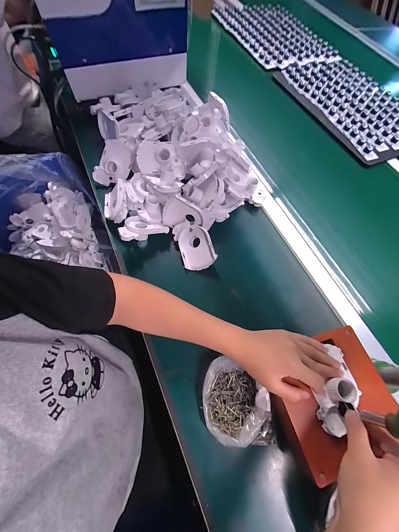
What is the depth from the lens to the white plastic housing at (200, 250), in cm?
42.6
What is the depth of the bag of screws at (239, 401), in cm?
32.0
